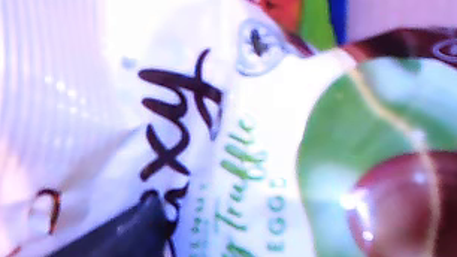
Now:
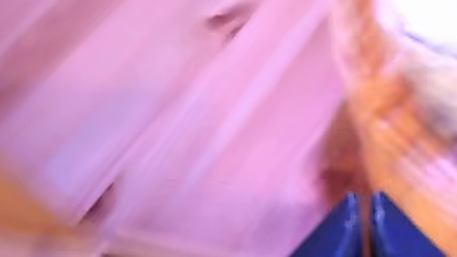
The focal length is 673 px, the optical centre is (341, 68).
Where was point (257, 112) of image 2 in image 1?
out of view
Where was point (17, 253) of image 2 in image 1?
out of view
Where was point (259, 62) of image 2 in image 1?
out of view
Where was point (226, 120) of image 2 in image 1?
out of view
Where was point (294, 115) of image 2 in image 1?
out of view
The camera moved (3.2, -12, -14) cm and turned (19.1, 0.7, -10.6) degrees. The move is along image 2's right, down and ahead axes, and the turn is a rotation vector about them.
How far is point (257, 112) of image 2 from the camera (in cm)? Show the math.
In image 1: out of view, so can't triangulate
Depth: about 41.1 cm
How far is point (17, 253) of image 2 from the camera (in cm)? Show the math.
In image 1: out of view, so can't triangulate
Depth: about 29.9 cm
